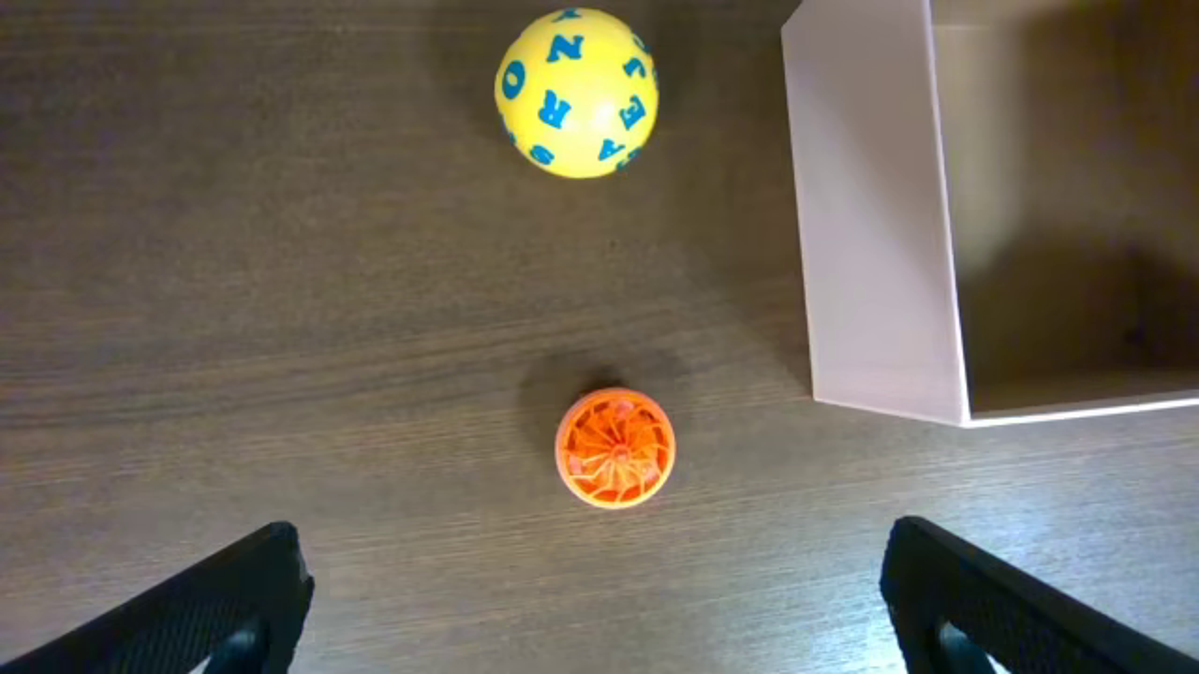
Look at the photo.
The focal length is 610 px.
the orange ridged disc vs the yellow ball farther: The orange ridged disc.
width of the orange ridged disc in scene: 0.051 meters.
